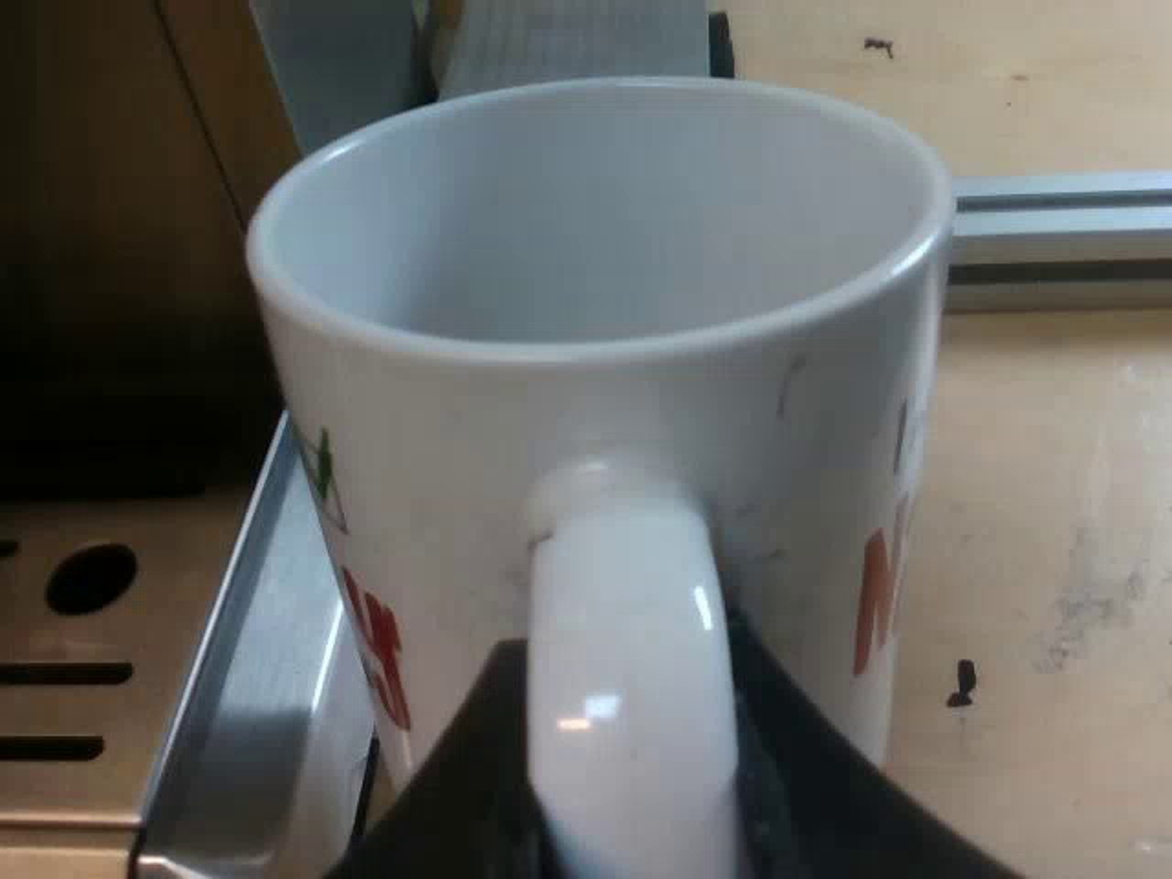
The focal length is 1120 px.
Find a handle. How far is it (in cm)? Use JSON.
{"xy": [632, 722], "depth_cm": 8.6}
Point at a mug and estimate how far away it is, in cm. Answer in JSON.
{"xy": [599, 328], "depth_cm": 17.6}
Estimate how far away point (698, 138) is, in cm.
15.9
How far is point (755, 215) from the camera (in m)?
0.16
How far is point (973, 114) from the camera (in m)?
0.43
